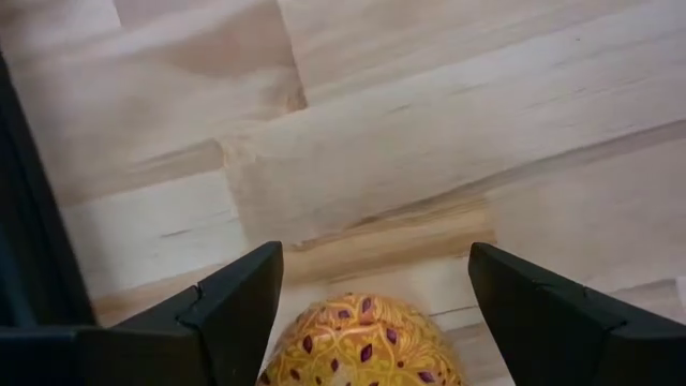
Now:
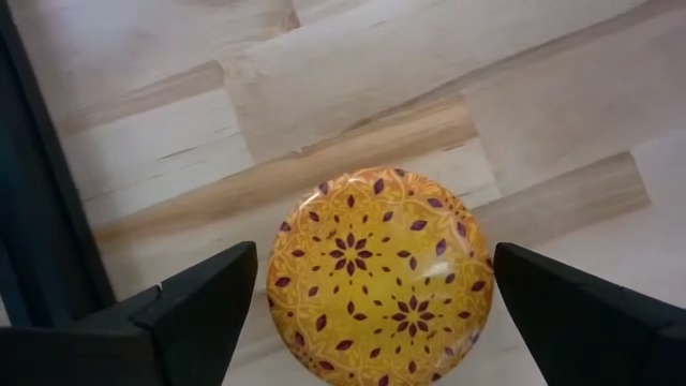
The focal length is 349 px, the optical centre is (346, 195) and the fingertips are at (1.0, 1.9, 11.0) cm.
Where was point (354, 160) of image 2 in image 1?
[357, 259]
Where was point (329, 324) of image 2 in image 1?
out of view
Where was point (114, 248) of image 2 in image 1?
[112, 320]
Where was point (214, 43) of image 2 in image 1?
[214, 120]
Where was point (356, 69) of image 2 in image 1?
[366, 158]
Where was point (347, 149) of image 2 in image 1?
[350, 247]
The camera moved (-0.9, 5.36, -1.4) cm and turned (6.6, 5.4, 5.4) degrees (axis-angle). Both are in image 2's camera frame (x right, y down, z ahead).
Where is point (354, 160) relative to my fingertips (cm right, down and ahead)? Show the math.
In image 1: (357, 259)
Lens distortion: small
Corrected for the turn = (357, 259) rotated by (-6.6, -5.4, -5.4) degrees = (332, 302)
Disparity in y = 302 - 160 = 142 px
Pixels from centre = 302 - 195 = 107 px
Depth = (focal length × move down - pixels from centre × move ahead) / disparity = (349 × 5.36 - 107 × (-1.4)) / 142 = (1870.64 - (-149.8)) / 142 = 2020.44 / 142 = 14.2 cm
Right of the camera = (x - centre x) × depth / focal length = (354 - 346) × 14.2 / 349 = 0.3 cm
Down from the camera = (y - centre y) × depth / focal length = (160 - 195) × 14.2 / 349 = -1.4 cm
From the fingertips = (right, down, depth) - fingertips = (0.3, -1.4, 14.2) - (1.0, 1.9, 11.0) = (-0.7, -3.3, 3.2) cm
Would closing now pinch that exact spot? no
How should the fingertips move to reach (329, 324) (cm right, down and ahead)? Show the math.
In image 1: out of view, so can't triangulate
Estimated depth ≈ 9.0 cm
Right of the camera = (x - centre x) × depth / focal length = (329 - 346) × 9.0 / 349 = -0.4 cm
Down from the camera = (y - centre y) × depth / focal length = (324 - 195) × 9.0 / 349 = 3.3 cm
From the fingertips = (right, down, depth) - fingertips = (-0.4, 3.3, 9.0) - (1.0, 1.9, 11.0) = (-1.4, 1.4, -2.0) cm
Would closing now pinch that exact spot? yes
